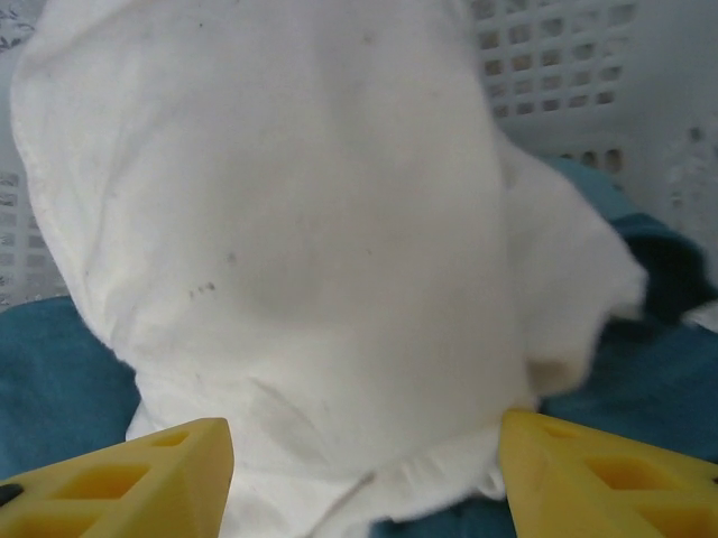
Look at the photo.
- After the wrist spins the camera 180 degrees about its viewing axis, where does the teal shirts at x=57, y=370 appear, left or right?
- Right.
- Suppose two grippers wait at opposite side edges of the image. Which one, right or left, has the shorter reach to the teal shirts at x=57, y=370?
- Left.
